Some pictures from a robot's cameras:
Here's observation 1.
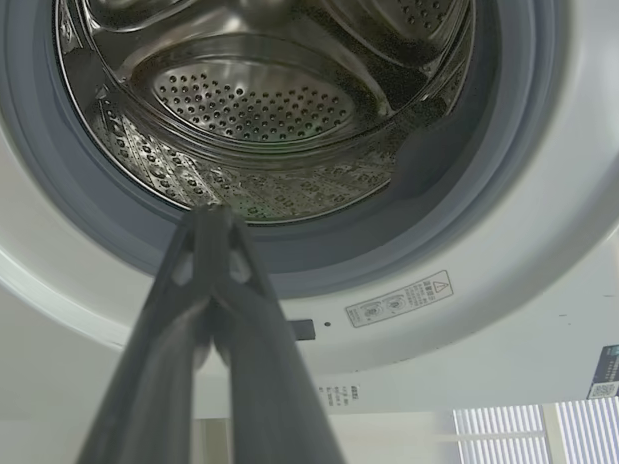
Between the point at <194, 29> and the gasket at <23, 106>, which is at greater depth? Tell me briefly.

The more distant is the point at <194, 29>.

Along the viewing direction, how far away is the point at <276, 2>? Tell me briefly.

It's roughly 63cm from the lens.

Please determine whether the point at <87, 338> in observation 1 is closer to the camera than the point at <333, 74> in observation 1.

Yes.

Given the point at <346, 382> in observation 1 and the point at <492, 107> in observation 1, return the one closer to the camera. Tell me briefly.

Should be the point at <492, 107> in observation 1.

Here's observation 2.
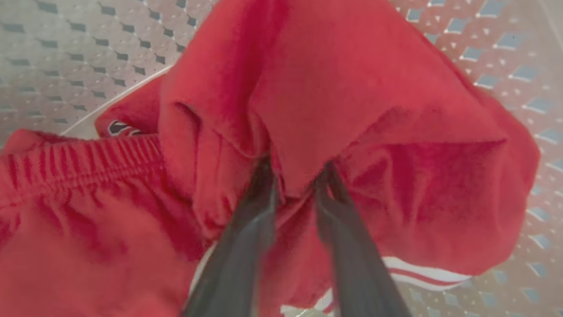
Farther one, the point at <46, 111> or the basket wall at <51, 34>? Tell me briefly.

The point at <46, 111> is farther.

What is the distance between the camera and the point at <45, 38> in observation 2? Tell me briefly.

That's 11cm.

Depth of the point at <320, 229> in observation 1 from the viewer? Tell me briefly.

44cm, roughly.

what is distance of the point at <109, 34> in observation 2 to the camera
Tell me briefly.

That's 12cm.

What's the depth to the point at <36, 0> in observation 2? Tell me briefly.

Its depth is about 9cm.

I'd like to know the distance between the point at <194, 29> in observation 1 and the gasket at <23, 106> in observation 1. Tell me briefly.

Straight line: 39cm.

